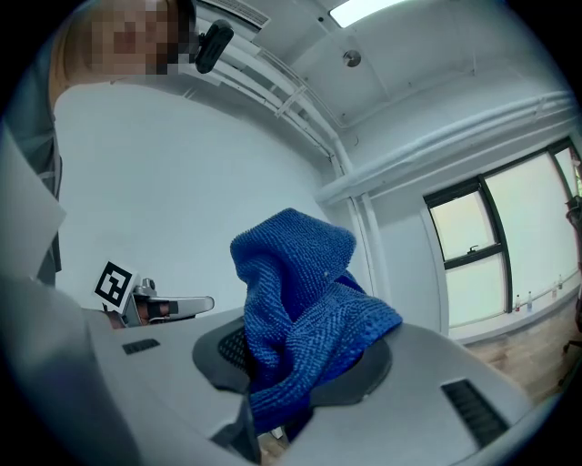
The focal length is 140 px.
point (362, 136) distance from lens: 5.2 ft.
depth of point (283, 258): 0.2 ft.
point (320, 194) to point (406, 206) straight line: 3.4 ft.
